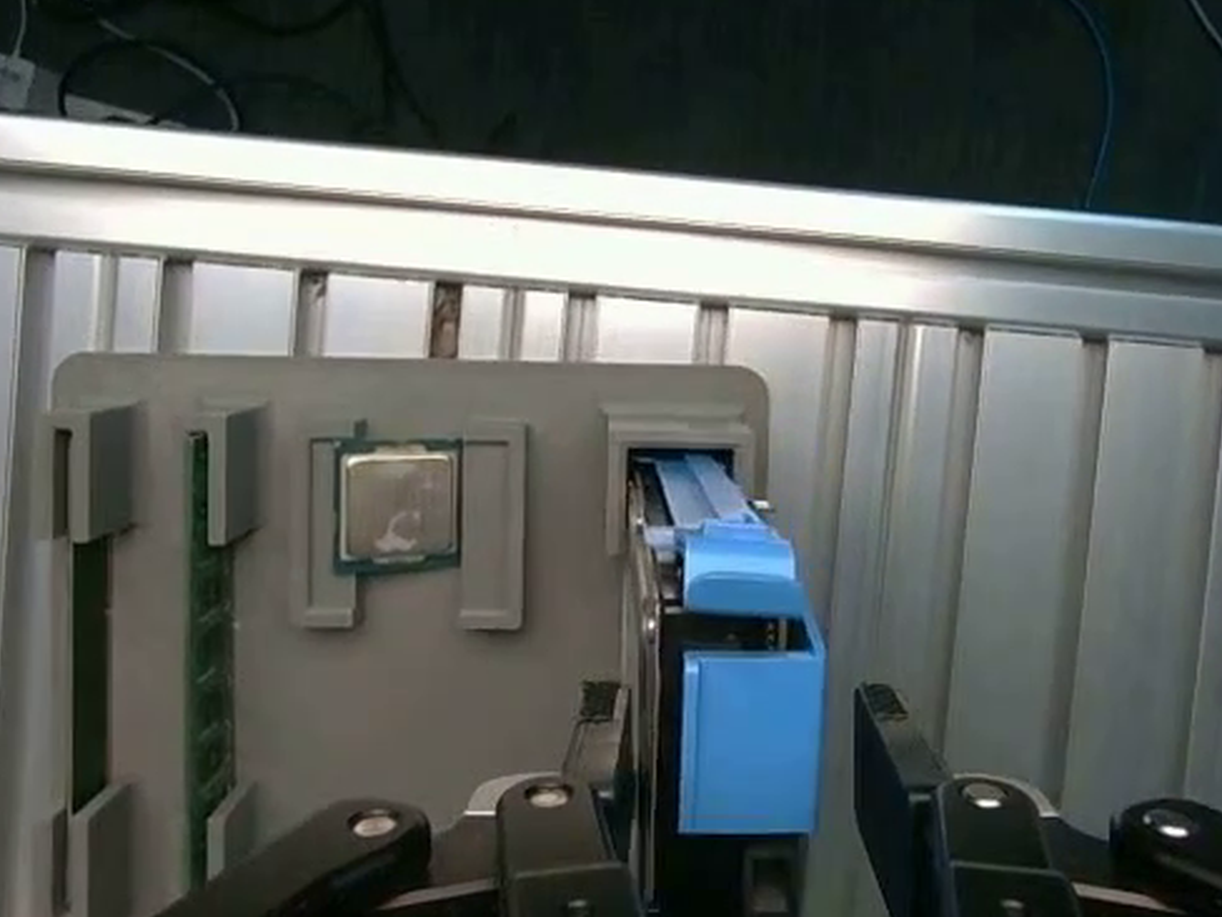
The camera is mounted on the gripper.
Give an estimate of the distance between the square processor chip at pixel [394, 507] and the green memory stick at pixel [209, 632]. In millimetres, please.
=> 58 millimetres.
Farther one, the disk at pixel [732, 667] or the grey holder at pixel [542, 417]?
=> The grey holder.
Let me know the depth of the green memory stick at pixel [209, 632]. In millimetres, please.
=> 266 millimetres.
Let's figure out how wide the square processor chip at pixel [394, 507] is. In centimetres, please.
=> 3.2 centimetres.
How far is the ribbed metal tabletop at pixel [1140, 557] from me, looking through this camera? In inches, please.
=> 12.0 inches.
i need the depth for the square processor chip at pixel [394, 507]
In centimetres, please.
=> 27.6 centimetres.
